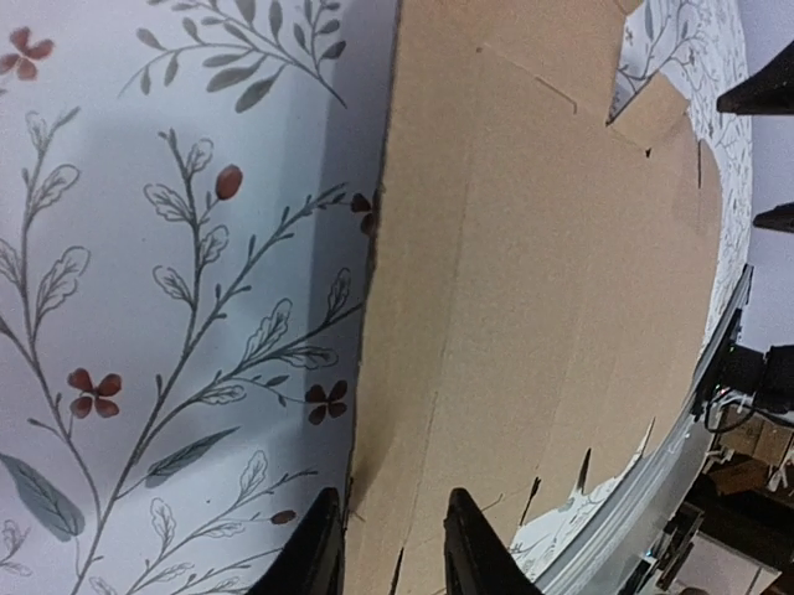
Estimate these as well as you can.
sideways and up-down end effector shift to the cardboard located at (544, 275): Right: 6 centimetres and up: 3 centimetres
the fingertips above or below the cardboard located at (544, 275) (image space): Below
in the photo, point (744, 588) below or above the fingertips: Below
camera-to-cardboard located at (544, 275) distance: 16 centimetres
